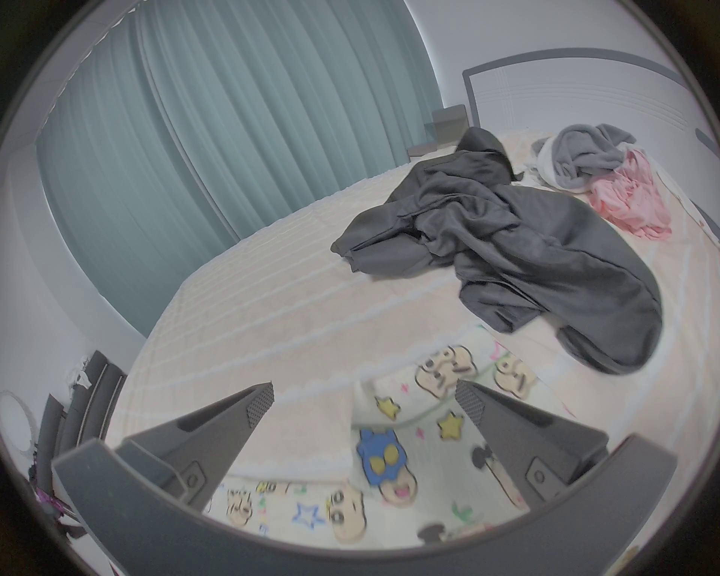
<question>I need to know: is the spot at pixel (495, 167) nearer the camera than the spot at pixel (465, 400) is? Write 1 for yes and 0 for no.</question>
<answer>0</answer>
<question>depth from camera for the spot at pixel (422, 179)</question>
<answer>9.9 inches.</answer>
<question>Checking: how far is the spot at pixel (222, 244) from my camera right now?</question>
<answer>45.4 inches.</answer>
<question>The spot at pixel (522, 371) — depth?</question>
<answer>5.0 inches.</answer>
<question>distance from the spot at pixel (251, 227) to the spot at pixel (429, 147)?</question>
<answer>51.7 inches.</answer>
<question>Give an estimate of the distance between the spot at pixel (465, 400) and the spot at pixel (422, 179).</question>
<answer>10.8 inches.</answer>
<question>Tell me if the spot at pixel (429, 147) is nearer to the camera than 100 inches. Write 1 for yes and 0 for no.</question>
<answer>1</answer>
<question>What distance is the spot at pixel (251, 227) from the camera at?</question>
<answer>45.9 inches.</answer>
